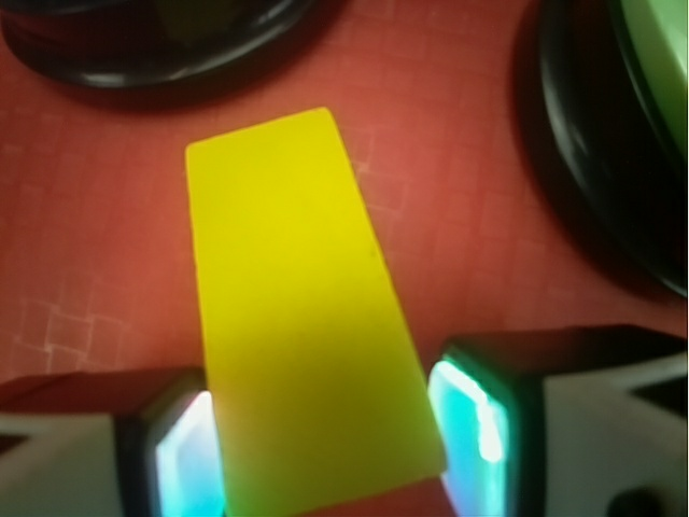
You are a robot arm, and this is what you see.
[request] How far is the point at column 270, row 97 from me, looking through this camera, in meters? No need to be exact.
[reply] Approximately 0.07 m
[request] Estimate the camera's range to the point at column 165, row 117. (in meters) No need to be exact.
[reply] Approximately 0.07 m
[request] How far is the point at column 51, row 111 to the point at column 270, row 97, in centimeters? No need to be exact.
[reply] Approximately 5 cm
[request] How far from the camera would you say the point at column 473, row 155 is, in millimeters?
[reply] Approximately 72 mm
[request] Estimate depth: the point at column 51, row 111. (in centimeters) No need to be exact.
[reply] Approximately 7 cm
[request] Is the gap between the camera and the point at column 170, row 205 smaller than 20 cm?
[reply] Yes
